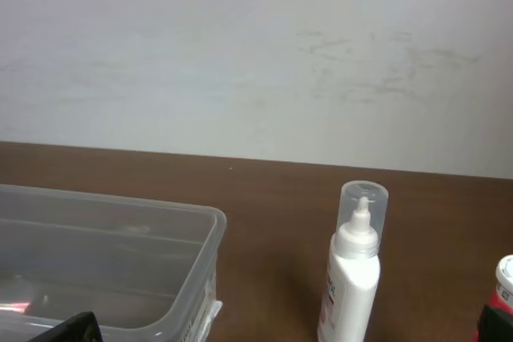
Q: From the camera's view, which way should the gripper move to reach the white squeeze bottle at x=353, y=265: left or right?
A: Right.
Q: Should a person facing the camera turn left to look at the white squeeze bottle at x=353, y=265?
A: Yes.
